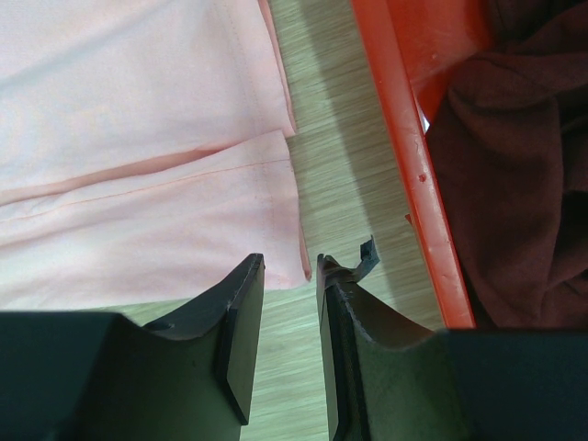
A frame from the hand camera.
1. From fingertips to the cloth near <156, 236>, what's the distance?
Approximately 0.143 metres.
